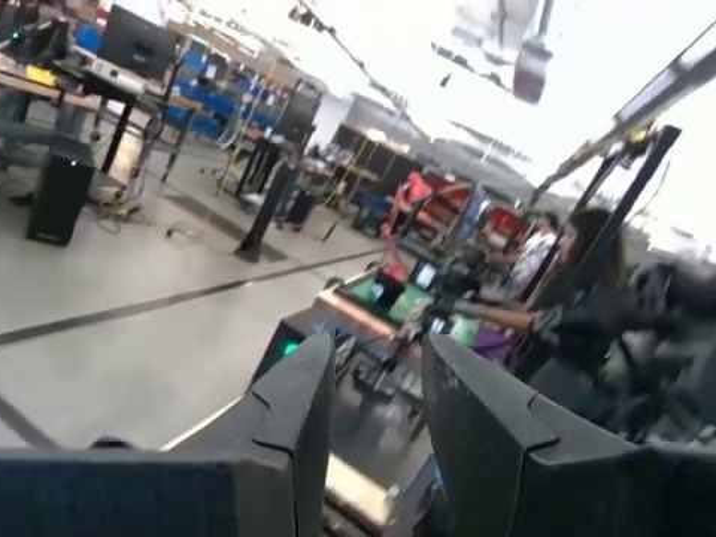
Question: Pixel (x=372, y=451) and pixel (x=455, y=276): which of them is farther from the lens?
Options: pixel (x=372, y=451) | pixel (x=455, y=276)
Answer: pixel (x=372, y=451)

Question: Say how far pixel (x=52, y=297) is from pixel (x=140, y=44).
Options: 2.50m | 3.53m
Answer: 2.50m

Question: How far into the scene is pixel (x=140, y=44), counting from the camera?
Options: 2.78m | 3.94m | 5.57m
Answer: 3.94m

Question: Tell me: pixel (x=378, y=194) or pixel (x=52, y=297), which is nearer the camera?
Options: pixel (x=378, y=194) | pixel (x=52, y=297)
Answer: pixel (x=52, y=297)

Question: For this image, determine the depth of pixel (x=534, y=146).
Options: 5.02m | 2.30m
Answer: 5.02m

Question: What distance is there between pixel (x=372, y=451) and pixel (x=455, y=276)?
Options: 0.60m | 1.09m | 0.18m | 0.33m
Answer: 1.09m

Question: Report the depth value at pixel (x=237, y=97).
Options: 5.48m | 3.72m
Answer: 5.48m

